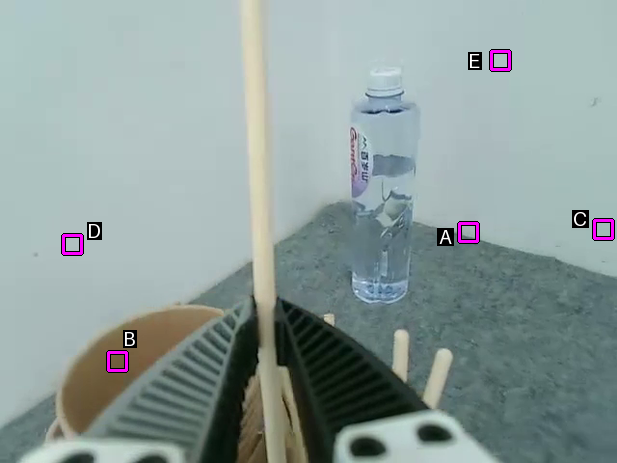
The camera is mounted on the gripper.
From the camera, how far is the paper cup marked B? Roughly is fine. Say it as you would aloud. Eight inches.
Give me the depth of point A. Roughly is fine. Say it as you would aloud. Twenty-three inches.
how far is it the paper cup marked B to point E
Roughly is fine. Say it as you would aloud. Nineteen inches.
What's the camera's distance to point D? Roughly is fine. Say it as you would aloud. Fifteen inches.
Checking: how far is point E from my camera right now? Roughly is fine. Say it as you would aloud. Nineteen inches.
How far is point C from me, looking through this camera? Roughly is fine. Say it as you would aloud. Nineteen inches.
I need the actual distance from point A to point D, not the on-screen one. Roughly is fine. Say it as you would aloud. Eighteen inches.
